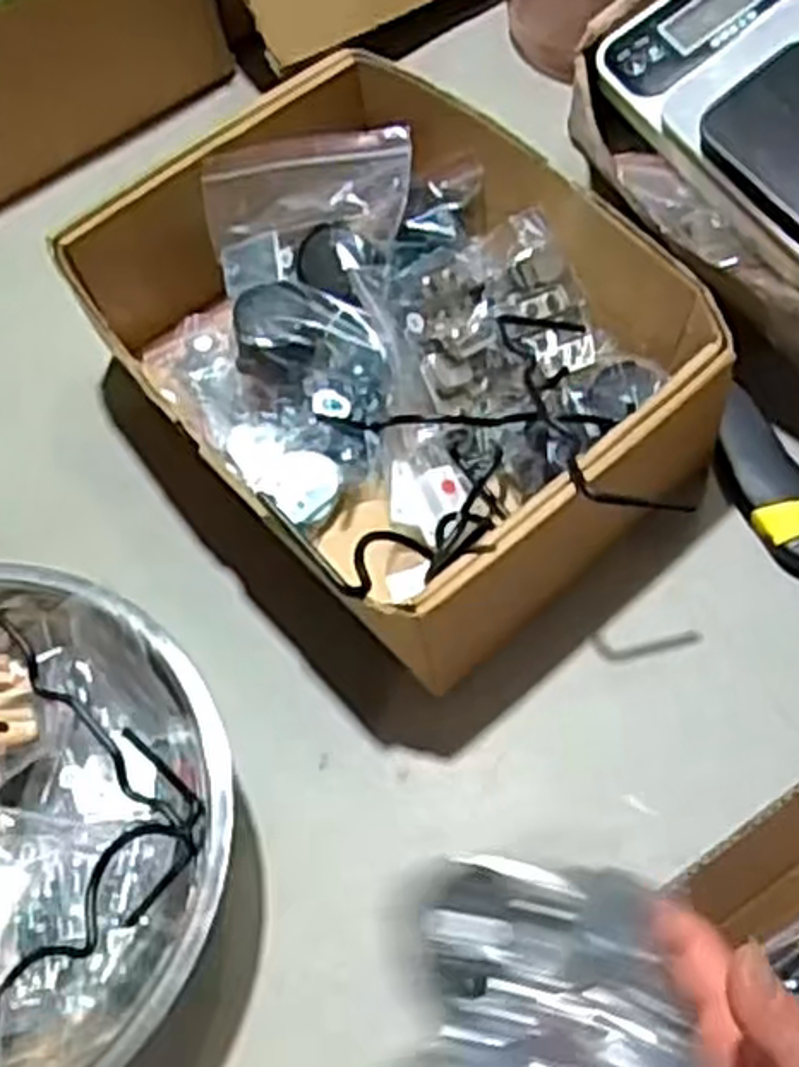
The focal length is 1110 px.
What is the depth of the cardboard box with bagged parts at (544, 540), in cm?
59.8
